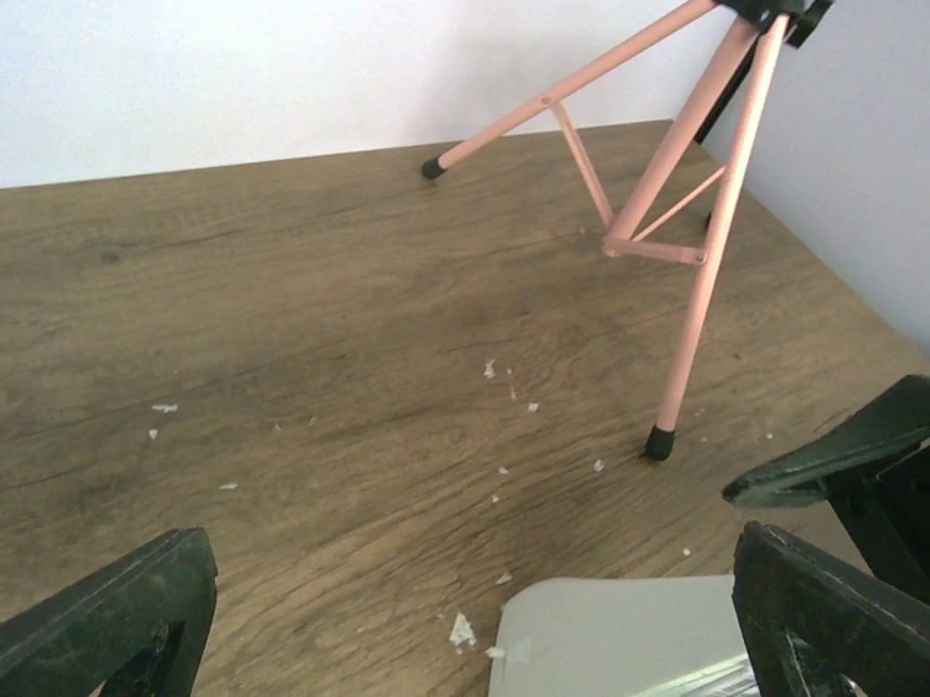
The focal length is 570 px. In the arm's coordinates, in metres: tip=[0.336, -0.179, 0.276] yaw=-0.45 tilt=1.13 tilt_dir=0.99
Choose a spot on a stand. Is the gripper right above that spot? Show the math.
Stand: at (760, 32)
Spot straight below the gripper: below the picture
Gap right in the picture ~ 0.194 m
Gap up in the picture ~ 0.350 m
Picture right, in the arm's axes = (cos(yaw), sin(yaw)) = (cos(-0.45), sin(-0.45)) = (0.900, -0.435)
Picture up, in the arm's axes = (-sin(yaw), cos(yaw)) = (0.435, 0.900)
Move = gap right * picture right + gap up * picture up = 0.194 * (0.900, -0.435) + 0.350 * (0.435, 0.900) = (0.327, 0.231) m
New position = tip + move = (0.336, -0.179) + (0.327, 0.231) = (0.663, 0.052) m
Distance to move = sqrt(0.327**2 + 0.231**2) = 0.400 m
Lined up (within 0.02 m)? 0.400 >= 0.02, so no
